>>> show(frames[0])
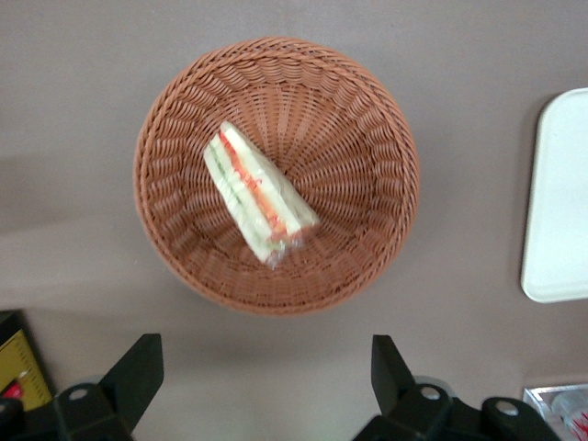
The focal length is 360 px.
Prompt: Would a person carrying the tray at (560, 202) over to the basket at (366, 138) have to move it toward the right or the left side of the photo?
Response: left

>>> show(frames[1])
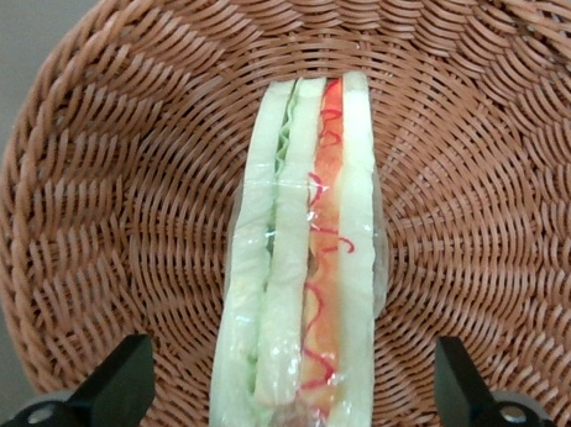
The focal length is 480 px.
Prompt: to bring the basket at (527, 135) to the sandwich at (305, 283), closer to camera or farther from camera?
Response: closer

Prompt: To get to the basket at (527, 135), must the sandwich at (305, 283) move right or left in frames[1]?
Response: right

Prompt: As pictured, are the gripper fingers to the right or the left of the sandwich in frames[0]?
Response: right

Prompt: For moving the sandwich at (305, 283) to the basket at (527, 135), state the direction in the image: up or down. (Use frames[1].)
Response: up

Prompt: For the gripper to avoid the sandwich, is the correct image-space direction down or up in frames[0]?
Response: down

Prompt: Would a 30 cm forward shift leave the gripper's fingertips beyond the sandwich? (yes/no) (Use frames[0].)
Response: yes

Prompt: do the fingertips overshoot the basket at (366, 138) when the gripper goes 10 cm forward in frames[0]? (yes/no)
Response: no

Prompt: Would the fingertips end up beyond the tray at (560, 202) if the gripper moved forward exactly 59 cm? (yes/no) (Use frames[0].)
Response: yes

